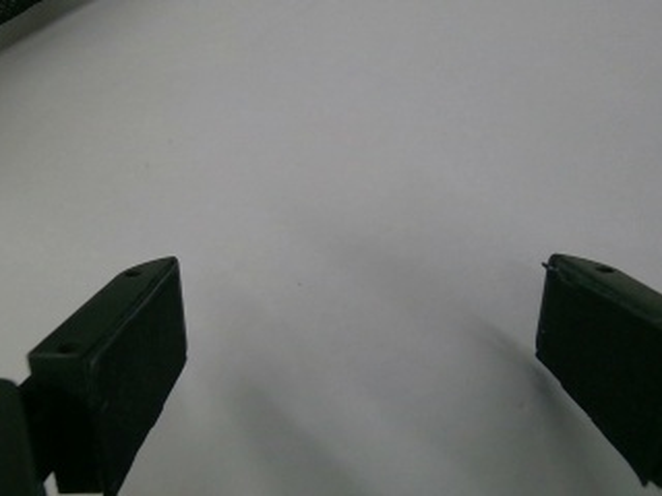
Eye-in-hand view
Between the spot at 375,426 and the spot at 104,67, the one that comes first in depth is the spot at 375,426.
The distance between the lens and the spot at 549,141 is 6 inches.
The distance from the camera to the spot at 249,50 exceeds that to the spot at 352,187 by 2 inches.
